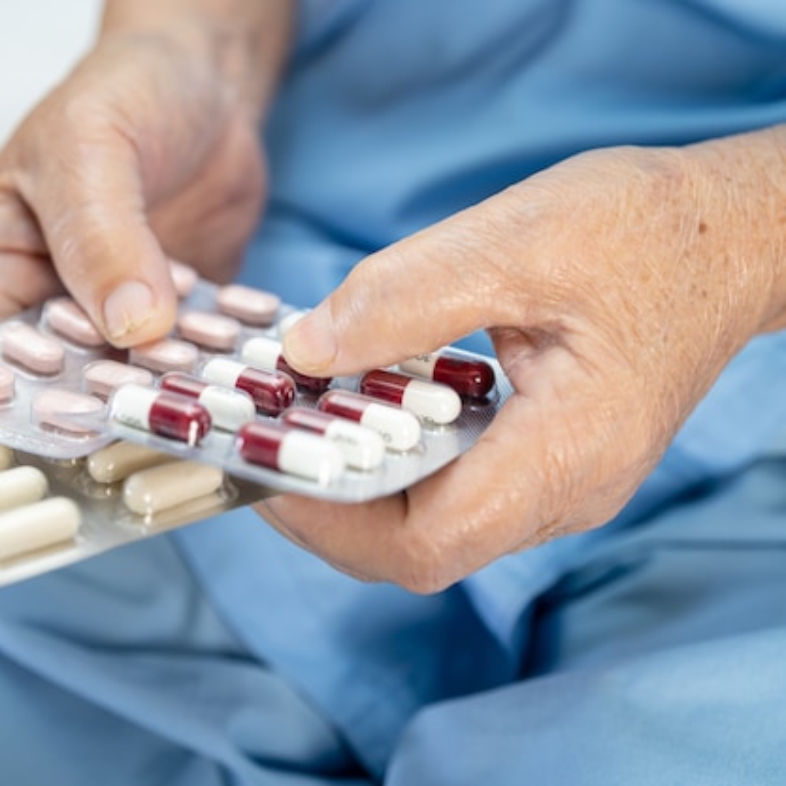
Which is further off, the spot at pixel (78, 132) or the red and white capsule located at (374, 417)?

The spot at pixel (78, 132) is deeper.

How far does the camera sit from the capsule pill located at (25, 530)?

292 millimetres or so.

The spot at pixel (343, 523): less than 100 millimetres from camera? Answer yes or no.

No.

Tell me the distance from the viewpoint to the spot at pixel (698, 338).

The spot at pixel (698, 338) sits about 318 millimetres away.

